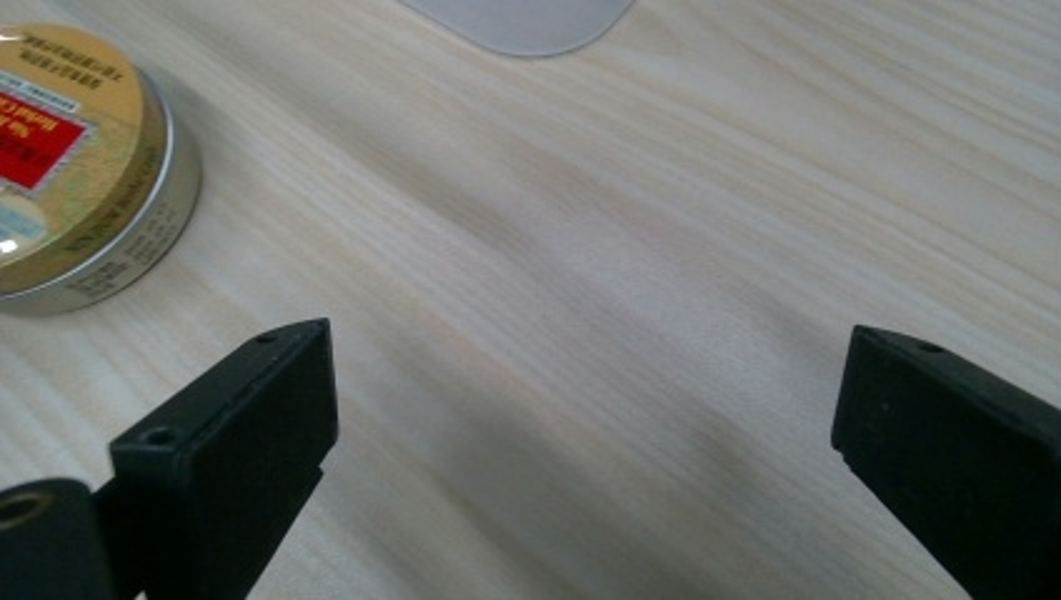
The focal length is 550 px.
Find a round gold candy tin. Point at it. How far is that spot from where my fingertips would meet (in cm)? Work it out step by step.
Where the fingertips would meet: at (572, 331), depth ≈ 11.2 cm
Round gold candy tin: at (98, 148), depth ≈ 12.1 cm
Forward = object depth - fingertip depth = 12.1 - 11.2 = 0.9 cm
Right of the fingertips ≈ -10.5 cm
Down from the fingertips ≈ -4.0 cm
Total distance = √(forward² + right² + down²) = √(0.9² + (-10.5)² + (-4.0)²) = 11.3 cm
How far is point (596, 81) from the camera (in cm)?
15.4
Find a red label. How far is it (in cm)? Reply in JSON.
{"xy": [38, 133], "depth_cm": 12.2}
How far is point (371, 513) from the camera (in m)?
0.116
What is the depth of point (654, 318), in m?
0.130
